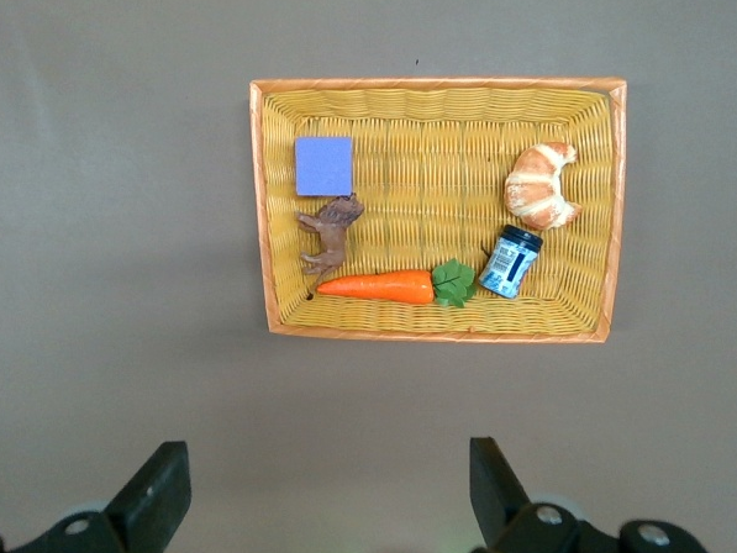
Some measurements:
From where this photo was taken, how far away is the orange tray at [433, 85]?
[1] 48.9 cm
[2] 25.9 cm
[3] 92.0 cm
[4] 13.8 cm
1
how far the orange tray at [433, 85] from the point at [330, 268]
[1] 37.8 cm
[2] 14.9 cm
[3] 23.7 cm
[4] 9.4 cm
3
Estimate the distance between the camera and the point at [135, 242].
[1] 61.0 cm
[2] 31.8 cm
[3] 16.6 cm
1
